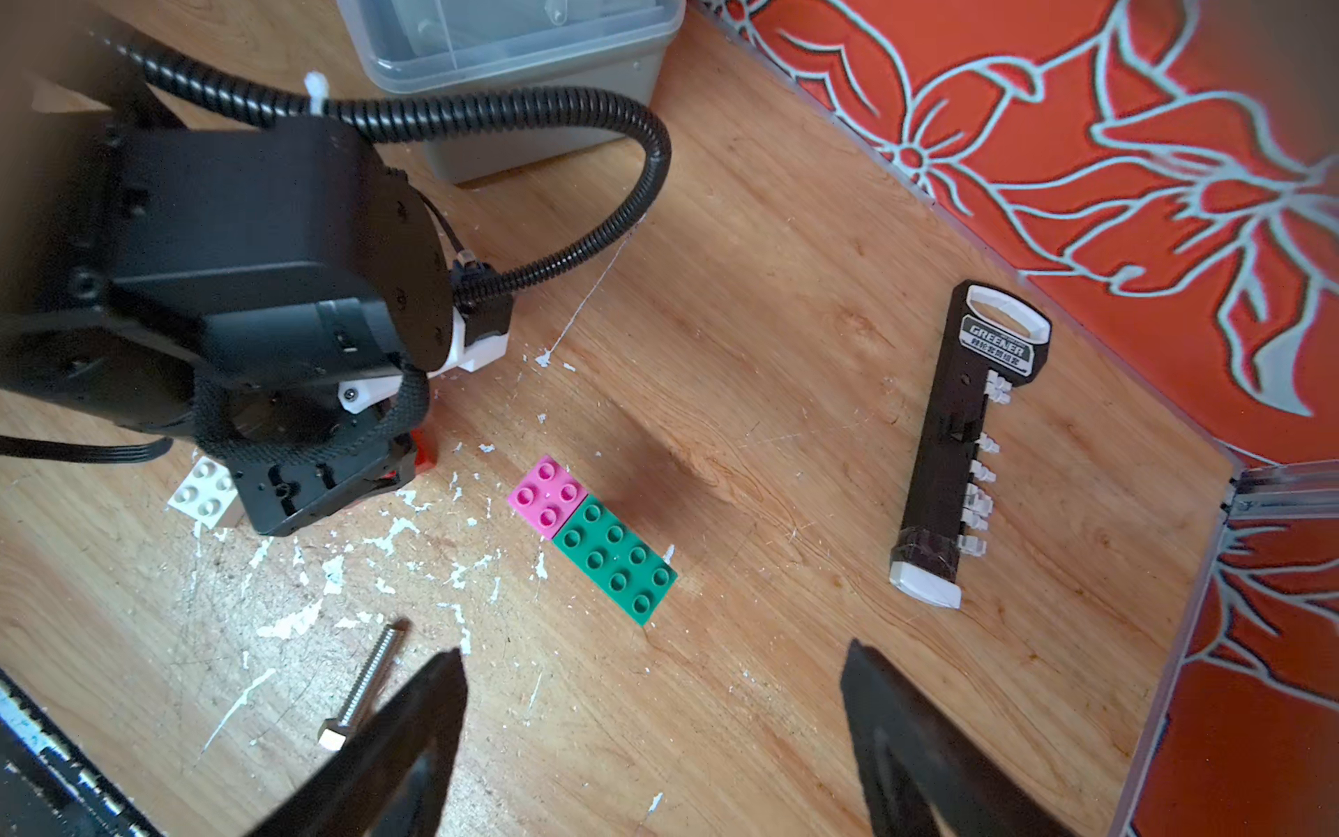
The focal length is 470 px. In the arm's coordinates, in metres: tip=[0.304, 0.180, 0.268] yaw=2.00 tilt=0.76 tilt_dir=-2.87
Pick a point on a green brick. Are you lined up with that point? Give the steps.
Green brick: pixel (616, 558)
Going straight down, the gripper lands at: (613, 601)
Error right in the picture ~ 0.001 m
Error up in the picture ~ 0.021 m
Picture right, in the arm's axes = (cos(yaw), sin(yaw)) = (cos(2.00), sin(2.00)) = (-0.416, 0.909)
Picture up, in the arm's axes = (-sin(yaw), cos(yaw)) = (-0.909, -0.416)
Move = error right * picture right + error up * picture up = 0.001 * (-0.416, 0.909) + 0.021 * (-0.909, -0.416) = (-0.020, -0.008) m
New position = tip + move = (0.304, 0.180) + (-0.020, -0.008) = (0.284, 0.172) m
Distance to move = sqrt((-0.020)**2 + (-0.008)**2) = 0.022 m
Lined up (within 0.02 m)? 0.022 >= 0.02, so no
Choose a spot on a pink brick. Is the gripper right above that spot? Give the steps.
Pink brick: pixel (547, 496)
Going straight down, the gripper lands at: (613, 601)
Error right in the picture ~ -0.038 m
Error up in the picture ~ 0.050 m
Picture right, in the arm's axes = (cos(yaw), sin(yaw)) = (cos(2.00), sin(2.00)) = (-0.416, 0.909)
Picture up, in the arm's axes = (-sin(yaw), cos(yaw)) = (-0.909, -0.416)
Move = error right * picture right + error up * picture up = -0.038 * (-0.416, 0.909) + 0.050 * (-0.909, -0.416) = (-0.030, -0.055) m
New position = tip + move = (0.304, 0.180) + (-0.030, -0.055) = (0.274, 0.125) m
Distance to move = sqrt((-0.030)**2 + (-0.055)**2) = 0.063 m
Lined up (within 0.02 m)? 0.063 >= 0.02, so no
